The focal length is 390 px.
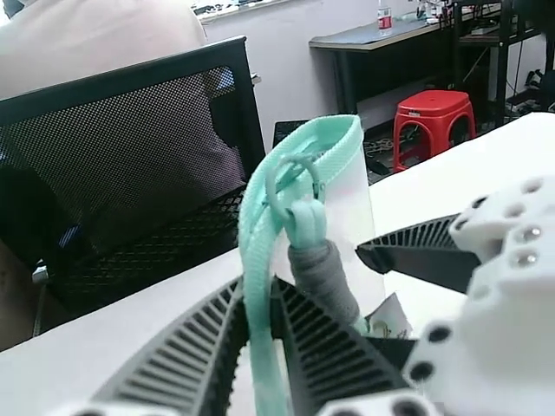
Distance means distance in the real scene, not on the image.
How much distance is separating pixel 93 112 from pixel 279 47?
6.318 ft

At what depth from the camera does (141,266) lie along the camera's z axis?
74.6 cm

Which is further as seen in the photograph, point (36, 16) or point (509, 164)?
point (36, 16)

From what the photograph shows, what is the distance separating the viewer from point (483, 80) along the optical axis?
2180mm

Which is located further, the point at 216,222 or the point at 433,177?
the point at 216,222

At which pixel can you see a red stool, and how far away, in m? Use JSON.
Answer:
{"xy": [434, 117], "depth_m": 1.794}

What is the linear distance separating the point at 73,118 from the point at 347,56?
77.48 inches

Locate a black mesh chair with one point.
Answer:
(131, 173)

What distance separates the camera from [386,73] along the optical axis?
2.436 meters

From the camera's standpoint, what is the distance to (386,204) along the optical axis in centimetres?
44.8

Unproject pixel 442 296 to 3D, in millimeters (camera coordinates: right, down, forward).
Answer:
(136, 75, 324)

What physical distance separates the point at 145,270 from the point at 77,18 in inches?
17.65

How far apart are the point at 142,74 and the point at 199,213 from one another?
292 millimetres

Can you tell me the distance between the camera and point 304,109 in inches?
101.44

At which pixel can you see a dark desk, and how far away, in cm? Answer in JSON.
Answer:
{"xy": [390, 39], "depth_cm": 193.3}

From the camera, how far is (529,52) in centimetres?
229.4

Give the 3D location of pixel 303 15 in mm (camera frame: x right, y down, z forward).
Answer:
(147, -1138, 2338)

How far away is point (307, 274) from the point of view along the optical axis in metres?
0.130

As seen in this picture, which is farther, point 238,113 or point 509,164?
point 238,113

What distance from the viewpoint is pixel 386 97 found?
2.507 metres
